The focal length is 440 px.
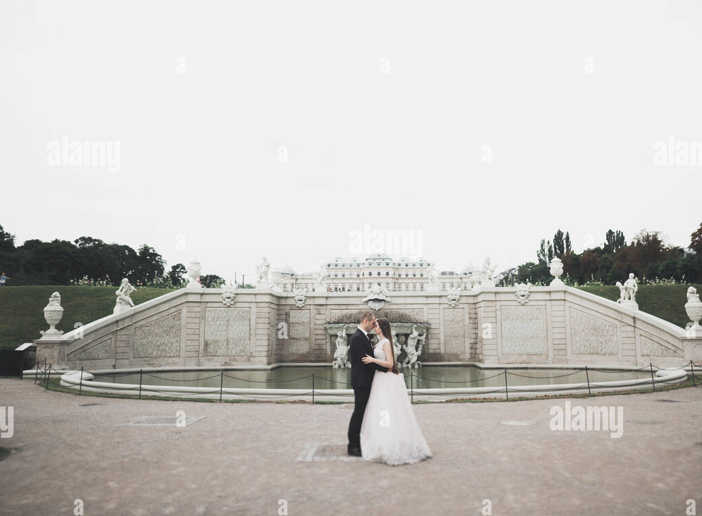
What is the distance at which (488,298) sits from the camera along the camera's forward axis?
2521 cm

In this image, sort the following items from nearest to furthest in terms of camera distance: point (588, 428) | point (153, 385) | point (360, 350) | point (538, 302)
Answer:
point (360, 350) < point (588, 428) < point (153, 385) < point (538, 302)

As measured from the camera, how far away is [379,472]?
6613 mm

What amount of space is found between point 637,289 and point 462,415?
28.5m

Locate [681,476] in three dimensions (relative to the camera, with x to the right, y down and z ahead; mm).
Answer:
(4725, 3127, 5856)

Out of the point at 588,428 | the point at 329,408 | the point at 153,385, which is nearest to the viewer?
the point at 588,428

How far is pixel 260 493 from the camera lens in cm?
581

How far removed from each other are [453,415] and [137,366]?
1952 cm

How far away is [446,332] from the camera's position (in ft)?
88.3

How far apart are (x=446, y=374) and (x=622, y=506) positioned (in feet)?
55.3

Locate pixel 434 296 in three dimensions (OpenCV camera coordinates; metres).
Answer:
(5.23, 2.45, 27.12)

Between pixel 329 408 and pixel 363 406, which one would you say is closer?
pixel 363 406

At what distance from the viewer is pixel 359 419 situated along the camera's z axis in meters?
7.62

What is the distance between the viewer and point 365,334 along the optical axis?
7908 mm

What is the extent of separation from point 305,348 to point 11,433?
18920mm

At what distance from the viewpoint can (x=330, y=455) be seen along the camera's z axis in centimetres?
757

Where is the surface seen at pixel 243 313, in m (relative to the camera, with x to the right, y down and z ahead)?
(-6.16, 3.24, 26.07)

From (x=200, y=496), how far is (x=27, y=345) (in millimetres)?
19211

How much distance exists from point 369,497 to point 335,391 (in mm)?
8668

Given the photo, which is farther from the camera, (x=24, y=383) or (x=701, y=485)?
(x=24, y=383)

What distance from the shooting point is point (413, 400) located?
13539 millimetres

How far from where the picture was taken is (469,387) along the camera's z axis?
646 inches

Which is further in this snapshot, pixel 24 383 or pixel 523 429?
pixel 24 383
